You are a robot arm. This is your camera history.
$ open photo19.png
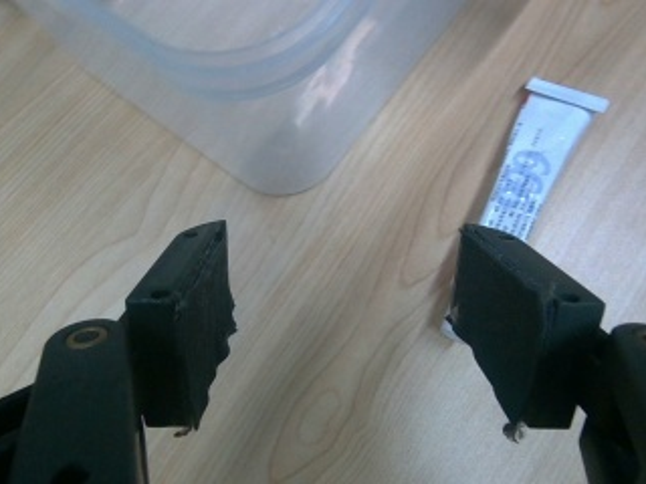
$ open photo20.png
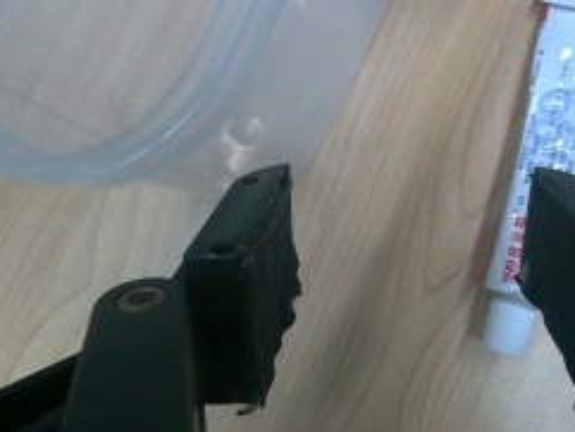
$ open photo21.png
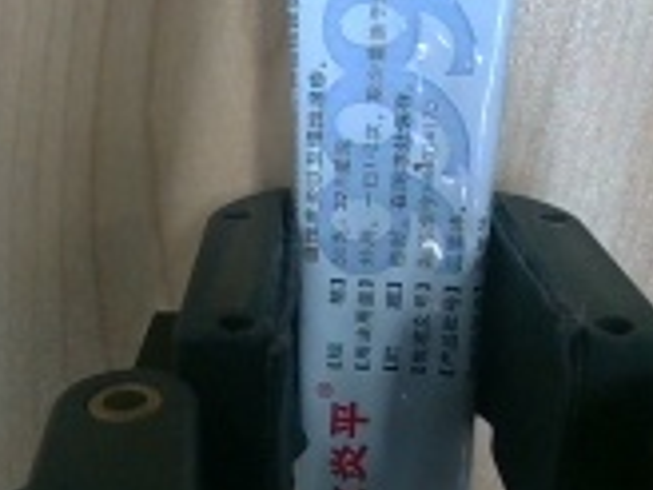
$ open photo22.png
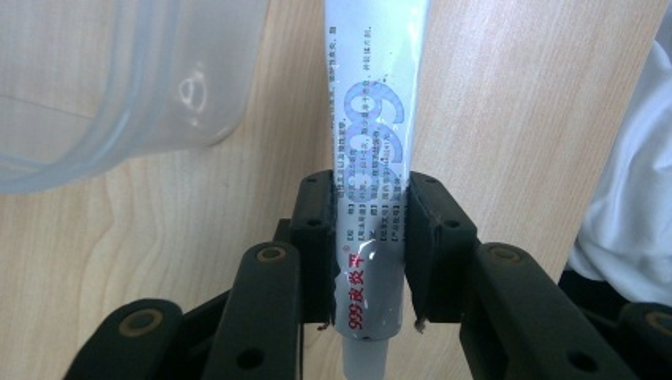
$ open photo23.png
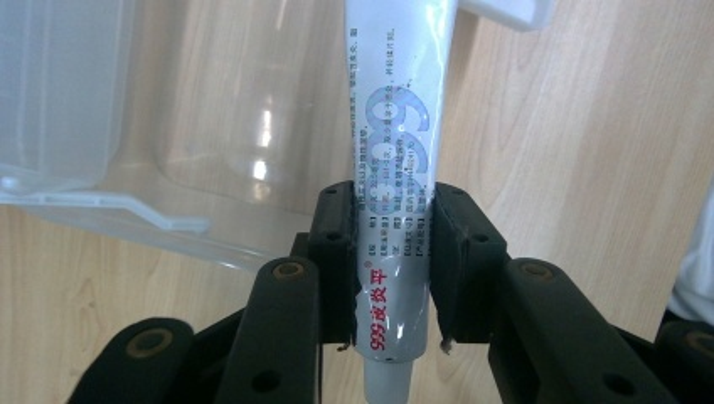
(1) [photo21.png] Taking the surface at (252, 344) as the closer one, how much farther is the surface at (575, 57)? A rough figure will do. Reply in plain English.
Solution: Close to 3 cm.
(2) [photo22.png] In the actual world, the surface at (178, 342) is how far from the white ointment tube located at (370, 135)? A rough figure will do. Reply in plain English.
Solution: The distance is about 6 cm.
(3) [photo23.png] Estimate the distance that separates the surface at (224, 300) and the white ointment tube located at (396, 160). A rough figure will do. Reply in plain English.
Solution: It comes to 23 cm.
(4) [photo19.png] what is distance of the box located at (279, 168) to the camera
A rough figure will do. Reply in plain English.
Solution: 21 cm, roughly.
